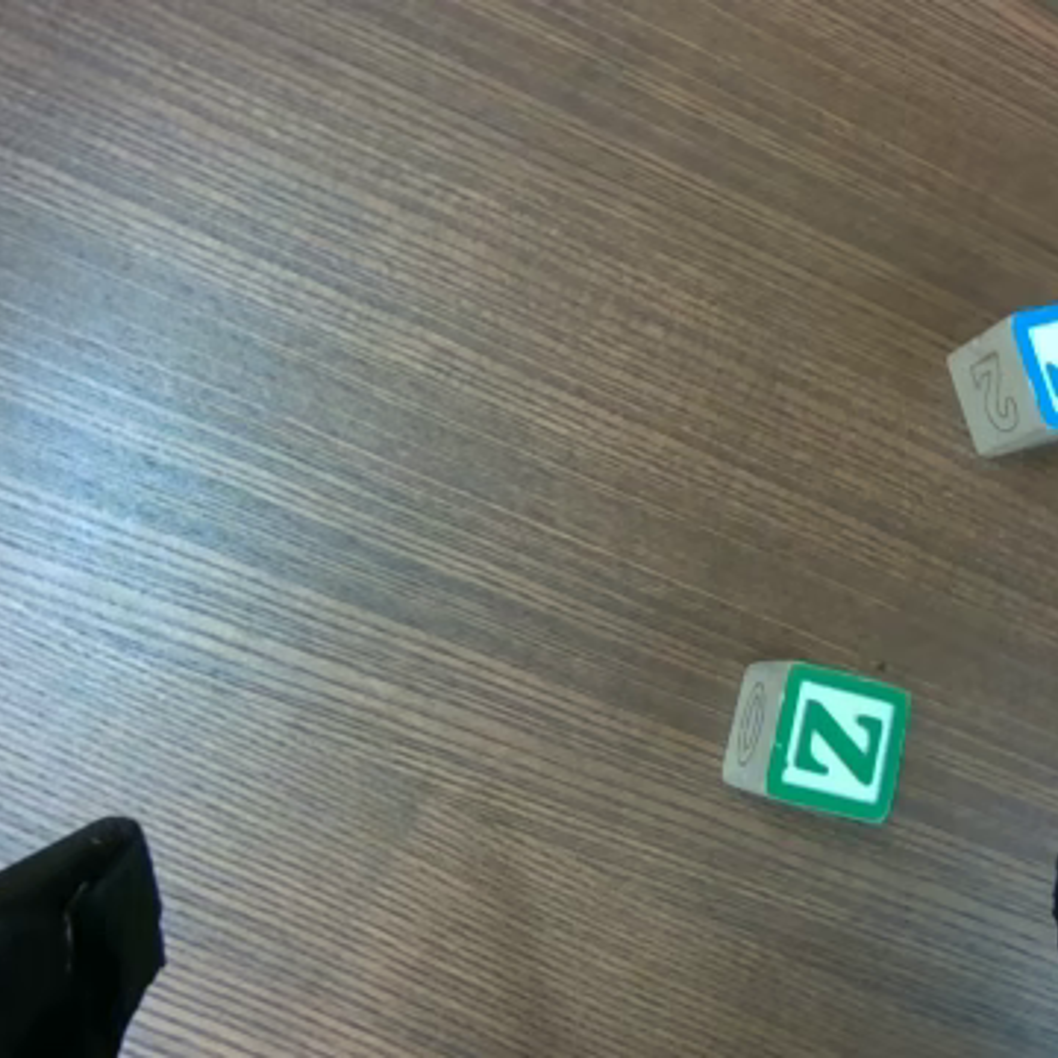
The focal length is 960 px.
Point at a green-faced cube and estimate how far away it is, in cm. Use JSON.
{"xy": [815, 739], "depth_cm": 20.8}
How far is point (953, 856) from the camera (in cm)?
24.3
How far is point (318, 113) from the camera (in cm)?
24.6
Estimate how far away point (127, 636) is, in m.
0.215
